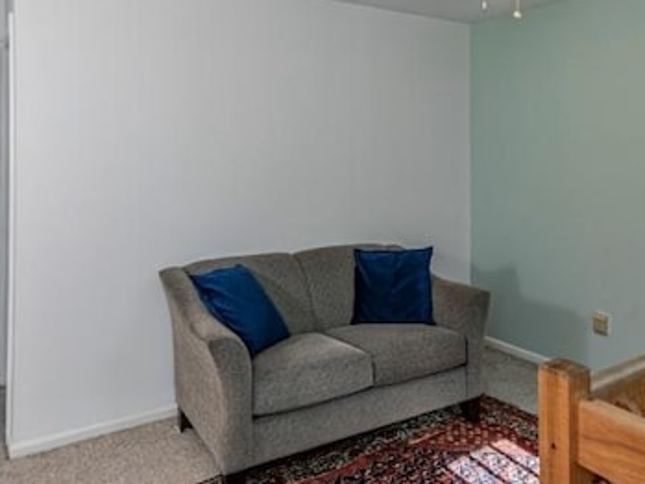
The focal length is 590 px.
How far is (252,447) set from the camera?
2.34 metres

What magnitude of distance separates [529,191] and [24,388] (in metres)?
3.00

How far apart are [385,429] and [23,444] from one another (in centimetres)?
167

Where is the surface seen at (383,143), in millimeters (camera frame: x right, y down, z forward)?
(405, -639, 3850)

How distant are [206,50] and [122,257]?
116 cm

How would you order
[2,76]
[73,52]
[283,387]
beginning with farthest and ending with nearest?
[2,76]
[73,52]
[283,387]

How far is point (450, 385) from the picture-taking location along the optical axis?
112 inches

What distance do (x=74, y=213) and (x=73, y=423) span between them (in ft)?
3.32

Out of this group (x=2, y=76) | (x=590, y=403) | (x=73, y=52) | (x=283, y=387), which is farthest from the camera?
(x=2, y=76)

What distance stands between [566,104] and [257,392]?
2.48m

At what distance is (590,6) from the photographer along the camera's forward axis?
3.26 meters

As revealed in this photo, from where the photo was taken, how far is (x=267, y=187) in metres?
3.46

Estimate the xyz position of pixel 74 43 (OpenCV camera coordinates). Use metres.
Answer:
(-1.13, -0.92, 2.93)

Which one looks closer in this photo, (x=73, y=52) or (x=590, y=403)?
(x=590, y=403)

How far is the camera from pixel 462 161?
4195 millimetres

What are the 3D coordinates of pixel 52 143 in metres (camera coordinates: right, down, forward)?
(-1.22, -0.45, 2.90)

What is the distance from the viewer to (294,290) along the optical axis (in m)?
3.16

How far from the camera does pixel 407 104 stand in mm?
3937

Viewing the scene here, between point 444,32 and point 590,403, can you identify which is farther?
point 444,32

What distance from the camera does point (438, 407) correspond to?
111 inches

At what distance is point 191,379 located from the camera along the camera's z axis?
107 inches

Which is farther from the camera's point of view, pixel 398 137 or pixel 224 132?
pixel 398 137

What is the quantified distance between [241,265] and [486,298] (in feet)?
4.07
